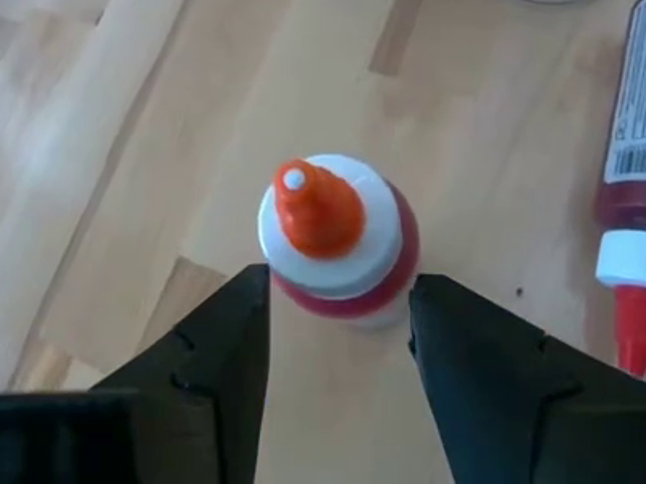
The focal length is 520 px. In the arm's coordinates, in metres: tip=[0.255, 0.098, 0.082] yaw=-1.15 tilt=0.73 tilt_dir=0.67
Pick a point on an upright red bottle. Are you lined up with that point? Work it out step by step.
Upright red bottle: at (333, 239)
Going straight down, the gripper lands at: (347, 289)
Error right in the picture ≈ 0.000 m
Error up in the picture ≈ 0.005 m
Picture right, in the arm's axes = (cos(yaw), sin(yaw)) = (cos(-1.15), sin(-1.15)) = (0.408, -0.913)
Picture up, in the arm's axes = (-sin(yaw), cos(yaw)) = (0.913, 0.408)
Move = error right × picture right + error up × picture up = 0.000 × (0.408, -0.913) + 0.005 × (0.913, 0.408) = (0.005, 0.002) m
New position = tip + move = (0.255, 0.098) + (0.005, 0.002) = (0.260, 0.100) m
Length of the move = √(0.005² + 0.002²) = 0.005 m
Lined up (within 0.02 m)? 0.005 < 0.02, so yes
